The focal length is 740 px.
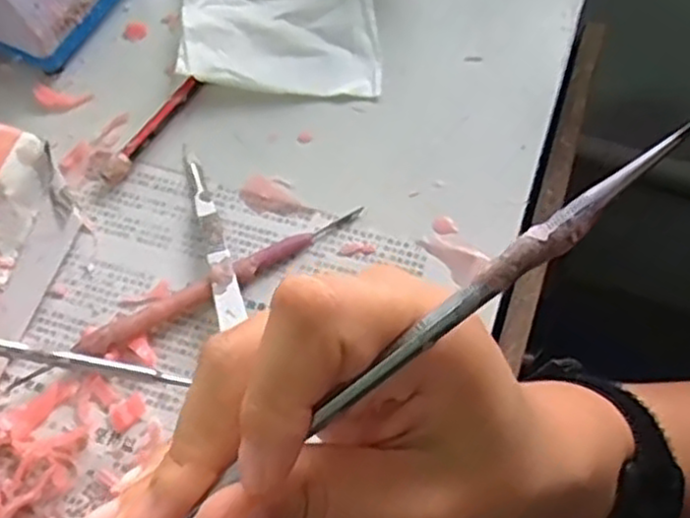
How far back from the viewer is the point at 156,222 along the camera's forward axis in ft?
1.17

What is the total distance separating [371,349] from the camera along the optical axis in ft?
0.50

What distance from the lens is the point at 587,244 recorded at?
1.20 m

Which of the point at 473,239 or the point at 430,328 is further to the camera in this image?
the point at 473,239

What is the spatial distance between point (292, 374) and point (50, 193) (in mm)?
215

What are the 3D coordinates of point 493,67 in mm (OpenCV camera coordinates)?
(80, -103, 406)

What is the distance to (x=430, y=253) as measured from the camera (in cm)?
34.9

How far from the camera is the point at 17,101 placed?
394 millimetres

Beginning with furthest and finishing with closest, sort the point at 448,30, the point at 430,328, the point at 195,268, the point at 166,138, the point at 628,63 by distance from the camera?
the point at 628,63
the point at 448,30
the point at 166,138
the point at 195,268
the point at 430,328

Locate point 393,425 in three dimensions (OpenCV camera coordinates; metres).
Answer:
(0.012, 0.040, 0.179)

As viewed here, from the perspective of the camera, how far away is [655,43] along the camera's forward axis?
864 millimetres

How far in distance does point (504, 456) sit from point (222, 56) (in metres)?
0.28

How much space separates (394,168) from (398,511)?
226 mm

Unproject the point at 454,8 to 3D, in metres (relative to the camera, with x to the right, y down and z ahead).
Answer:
(0.062, -0.141, 0.429)

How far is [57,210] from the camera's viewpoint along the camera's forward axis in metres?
0.33

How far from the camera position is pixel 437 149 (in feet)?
1.26

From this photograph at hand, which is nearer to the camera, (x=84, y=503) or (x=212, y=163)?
(x=84, y=503)

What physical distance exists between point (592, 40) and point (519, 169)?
21.7 cm

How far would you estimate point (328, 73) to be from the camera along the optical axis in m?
0.40

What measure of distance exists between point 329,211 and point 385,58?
10.0 centimetres

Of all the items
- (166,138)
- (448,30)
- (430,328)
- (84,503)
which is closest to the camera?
(430,328)

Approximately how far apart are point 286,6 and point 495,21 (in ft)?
0.38
